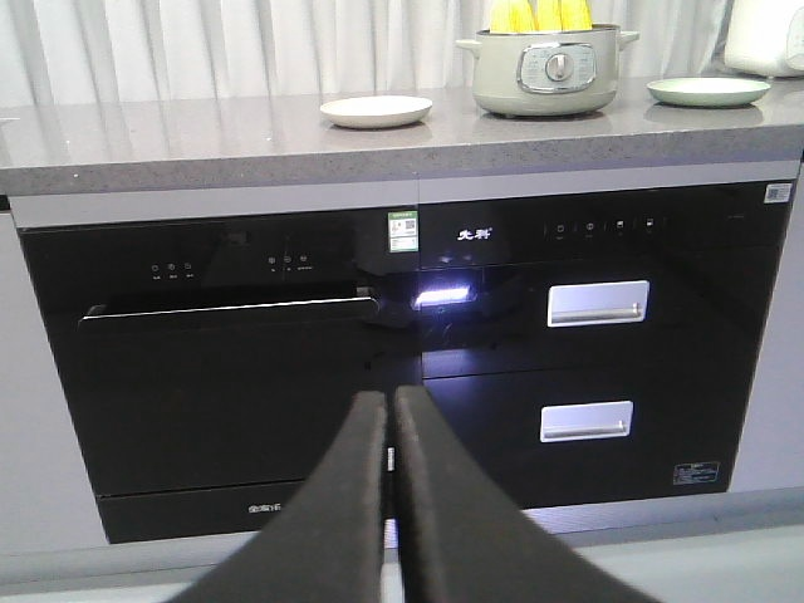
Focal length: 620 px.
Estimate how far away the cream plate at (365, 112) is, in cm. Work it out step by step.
Actual size ≈ 17.3 cm
Edge pixels: (326, 115), (430, 108)
Size in the image = √((430 - 326)² + (115 - 108)²) = 104 px
Distance from the camera = focal length × actual size / size in the image = 620 × 17.3 / 104 = 103.1 cm
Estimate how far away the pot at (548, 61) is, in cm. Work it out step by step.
Actual size ≈ 12.5 cm
Edge pixels: (547, 32), (551, 115)
Size in the image = √((551 - 547)² + (115 - 32)²) = 83 px
Distance from the camera = focal length × actual size / size in the image = 620 × 12.5 / 83 = 93.4 cm
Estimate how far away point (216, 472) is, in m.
1.106
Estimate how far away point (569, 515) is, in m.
1.230
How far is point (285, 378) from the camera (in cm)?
103.9
